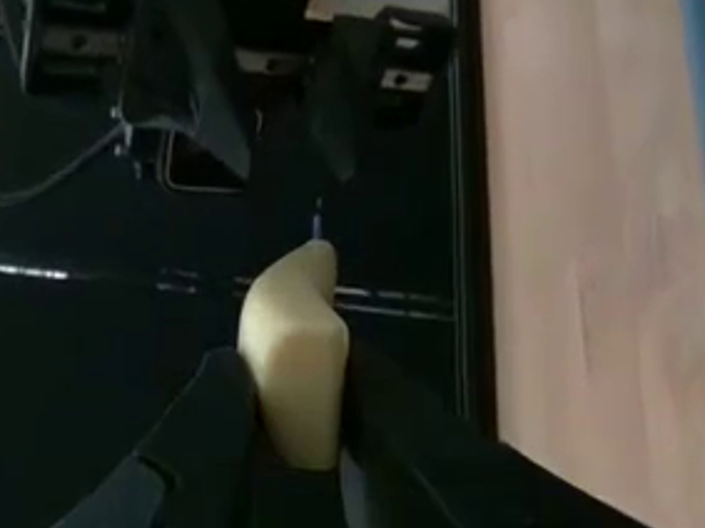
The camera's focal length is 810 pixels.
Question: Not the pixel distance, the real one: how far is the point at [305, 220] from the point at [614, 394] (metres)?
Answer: 2.02 metres

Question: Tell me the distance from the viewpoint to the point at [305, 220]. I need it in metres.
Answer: 2.41 metres

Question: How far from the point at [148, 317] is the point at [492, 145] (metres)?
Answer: 1.71 metres

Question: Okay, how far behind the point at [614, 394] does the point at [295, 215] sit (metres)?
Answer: 2.00 metres

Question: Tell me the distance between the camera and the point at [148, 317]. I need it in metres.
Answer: 2.16 metres

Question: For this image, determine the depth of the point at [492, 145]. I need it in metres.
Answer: 0.61 metres

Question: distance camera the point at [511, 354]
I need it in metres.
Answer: 0.53 metres

